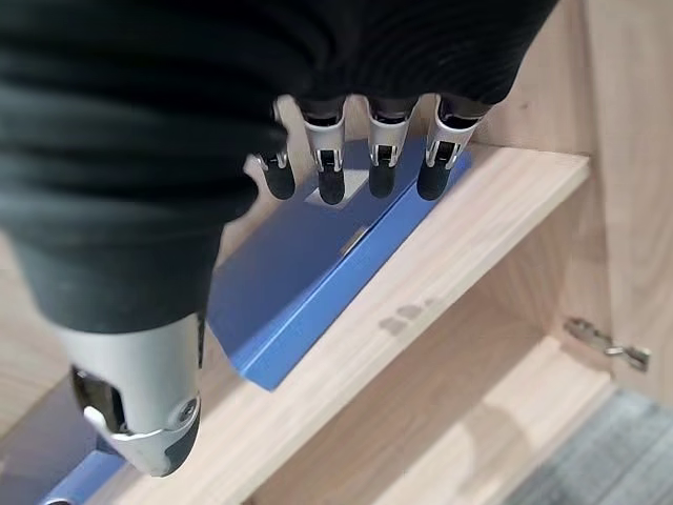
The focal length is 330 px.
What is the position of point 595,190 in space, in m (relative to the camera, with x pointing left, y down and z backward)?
(-0.236, -0.067, -0.283)

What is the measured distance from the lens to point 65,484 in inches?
12.66

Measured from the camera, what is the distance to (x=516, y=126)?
1.003ft

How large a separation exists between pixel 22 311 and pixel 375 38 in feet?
1.835

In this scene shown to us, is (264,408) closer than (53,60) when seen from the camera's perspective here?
No

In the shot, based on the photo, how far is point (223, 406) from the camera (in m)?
0.328

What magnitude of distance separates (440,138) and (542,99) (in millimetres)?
207

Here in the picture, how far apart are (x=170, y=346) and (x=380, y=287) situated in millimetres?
258

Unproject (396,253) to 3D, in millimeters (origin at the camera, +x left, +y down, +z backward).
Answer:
(-76, -16, -325)

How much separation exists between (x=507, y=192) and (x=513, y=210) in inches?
1.05

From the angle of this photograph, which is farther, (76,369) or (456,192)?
(456,192)

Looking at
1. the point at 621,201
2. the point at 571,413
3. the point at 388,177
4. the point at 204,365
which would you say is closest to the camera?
the point at 388,177

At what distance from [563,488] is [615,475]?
0.072m

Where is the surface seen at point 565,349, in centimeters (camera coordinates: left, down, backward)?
(-38.1, 12.5, -51.4)

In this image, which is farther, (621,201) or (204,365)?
(204,365)

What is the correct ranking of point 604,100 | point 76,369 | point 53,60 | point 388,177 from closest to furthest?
point 53,60 < point 76,369 < point 388,177 < point 604,100

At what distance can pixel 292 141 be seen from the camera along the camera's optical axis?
490 mm

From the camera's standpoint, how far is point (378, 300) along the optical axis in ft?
0.986

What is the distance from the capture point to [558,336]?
19.71 inches

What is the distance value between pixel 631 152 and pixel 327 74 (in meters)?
0.287

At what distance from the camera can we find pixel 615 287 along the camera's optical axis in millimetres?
343

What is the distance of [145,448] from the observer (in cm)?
8.1

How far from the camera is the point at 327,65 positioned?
6.4 centimetres
